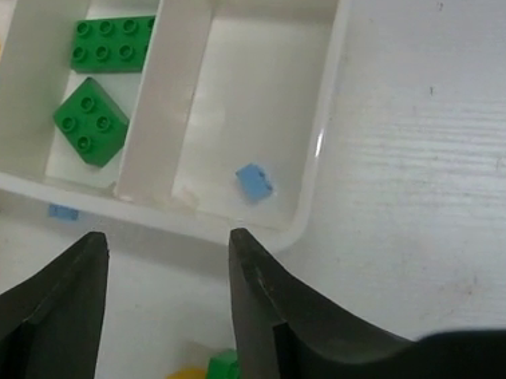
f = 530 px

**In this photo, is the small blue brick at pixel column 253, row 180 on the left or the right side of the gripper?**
right

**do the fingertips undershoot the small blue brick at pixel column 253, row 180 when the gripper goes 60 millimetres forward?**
yes

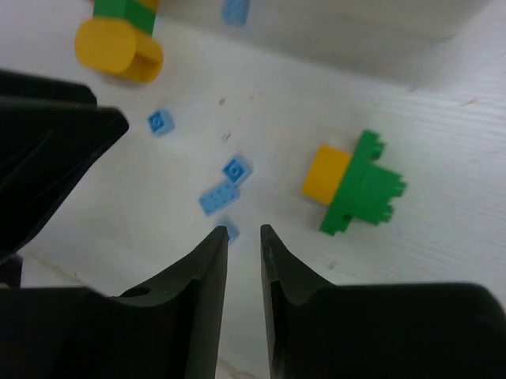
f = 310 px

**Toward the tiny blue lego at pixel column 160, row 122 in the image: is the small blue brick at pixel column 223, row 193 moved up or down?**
up

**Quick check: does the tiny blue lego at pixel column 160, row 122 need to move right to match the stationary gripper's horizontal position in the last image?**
yes

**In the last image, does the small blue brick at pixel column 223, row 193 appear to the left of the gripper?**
yes

